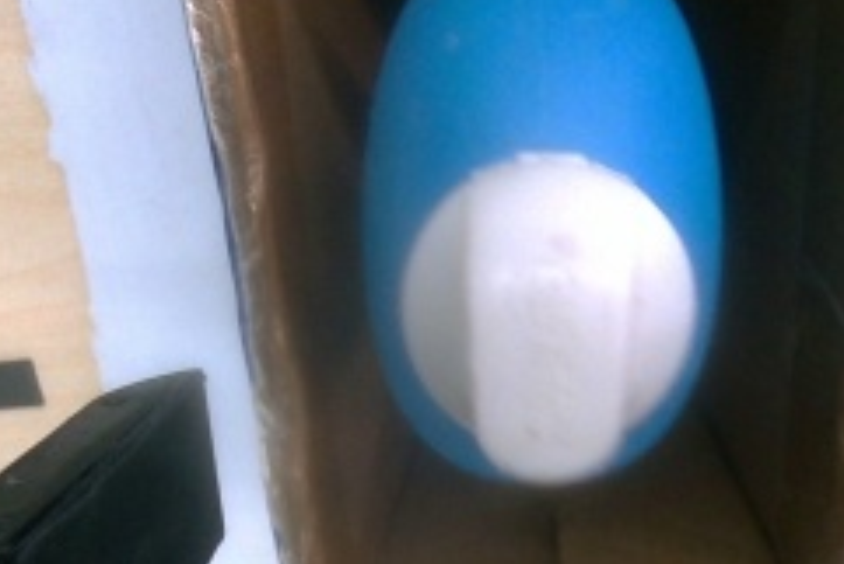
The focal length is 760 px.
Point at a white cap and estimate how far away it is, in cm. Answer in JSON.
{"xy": [548, 292], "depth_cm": 7.8}
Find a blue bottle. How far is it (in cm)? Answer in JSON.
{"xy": [541, 166], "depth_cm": 8.1}
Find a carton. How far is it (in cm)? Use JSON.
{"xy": [681, 558], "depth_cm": 15.1}
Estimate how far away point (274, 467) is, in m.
0.13
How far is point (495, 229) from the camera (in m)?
0.08
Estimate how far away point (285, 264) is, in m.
0.12
